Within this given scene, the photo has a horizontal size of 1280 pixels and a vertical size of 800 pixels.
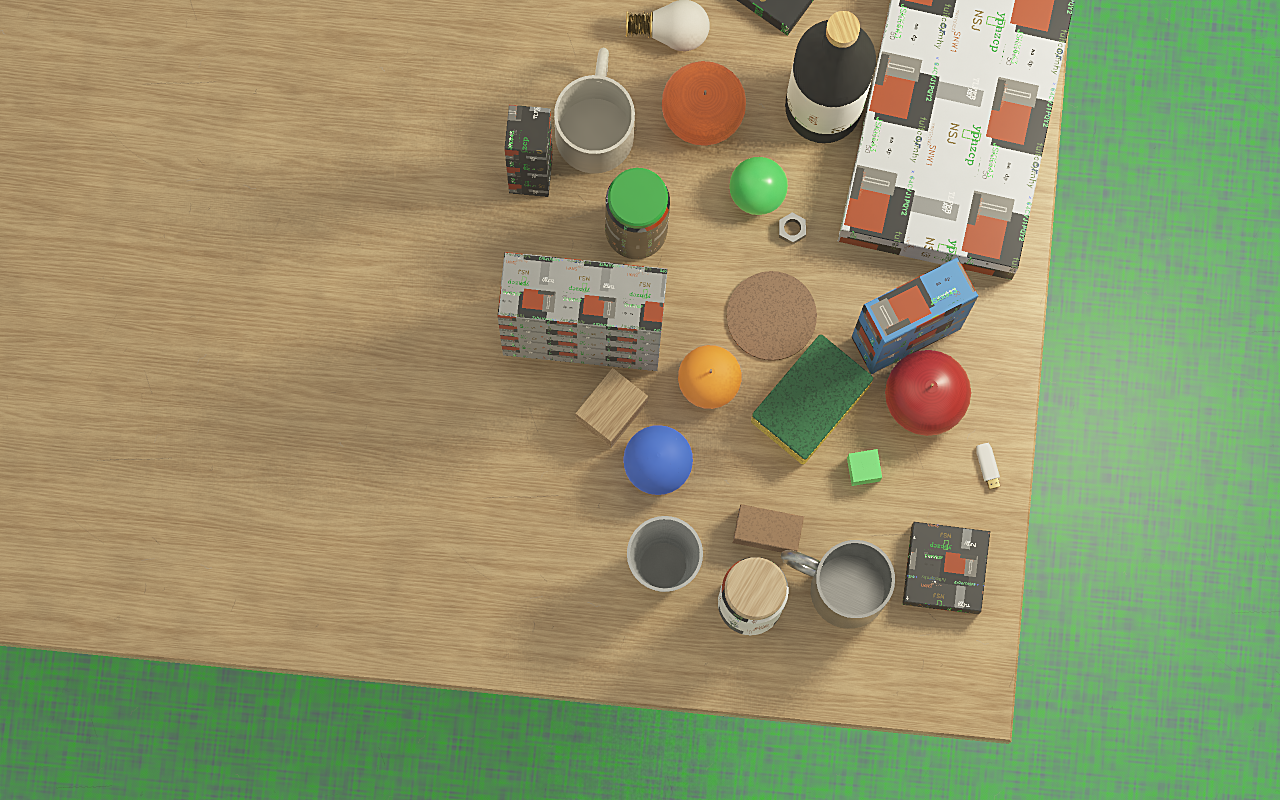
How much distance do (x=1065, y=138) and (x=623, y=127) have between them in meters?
1.040

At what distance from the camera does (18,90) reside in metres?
3.719

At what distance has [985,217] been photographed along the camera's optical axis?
143.70 inches

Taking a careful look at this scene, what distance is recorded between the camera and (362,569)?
364.7 cm

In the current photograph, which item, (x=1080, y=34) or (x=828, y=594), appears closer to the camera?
(x=828, y=594)

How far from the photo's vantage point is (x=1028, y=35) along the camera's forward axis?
12.072 feet

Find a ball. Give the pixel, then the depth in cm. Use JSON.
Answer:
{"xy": [758, 185], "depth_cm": 365.5}

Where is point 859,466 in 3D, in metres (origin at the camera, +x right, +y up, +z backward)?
(0.211, -0.064, -3.640)

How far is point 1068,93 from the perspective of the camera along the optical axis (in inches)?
181.71

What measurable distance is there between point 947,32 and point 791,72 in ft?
0.578

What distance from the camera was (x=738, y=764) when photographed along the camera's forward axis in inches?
176.38

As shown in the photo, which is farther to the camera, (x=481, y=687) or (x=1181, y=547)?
(x=1181, y=547)

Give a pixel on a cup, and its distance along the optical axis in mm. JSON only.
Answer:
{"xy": [664, 553], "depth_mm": 3649}

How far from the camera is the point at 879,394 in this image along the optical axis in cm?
368.0

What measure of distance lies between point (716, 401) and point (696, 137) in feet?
0.846

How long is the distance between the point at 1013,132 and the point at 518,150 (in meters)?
0.497

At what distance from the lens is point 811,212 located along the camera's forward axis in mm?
3708

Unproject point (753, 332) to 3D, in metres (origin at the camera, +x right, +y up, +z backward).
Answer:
(0.110, 0.066, -3.685)
